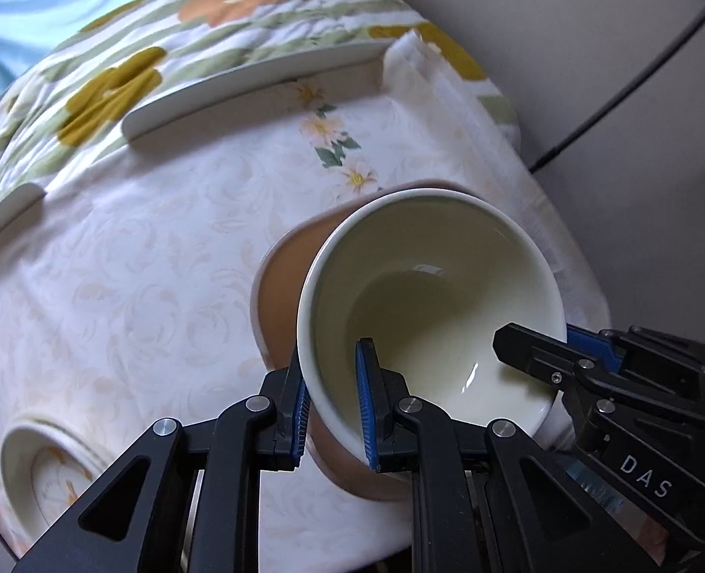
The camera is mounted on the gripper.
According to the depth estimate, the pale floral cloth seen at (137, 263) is 185 millimetres from the camera.
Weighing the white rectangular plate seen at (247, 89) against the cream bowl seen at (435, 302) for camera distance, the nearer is the cream bowl.
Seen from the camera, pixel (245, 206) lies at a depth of 206 millimetres.
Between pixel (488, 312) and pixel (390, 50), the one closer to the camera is pixel (488, 312).
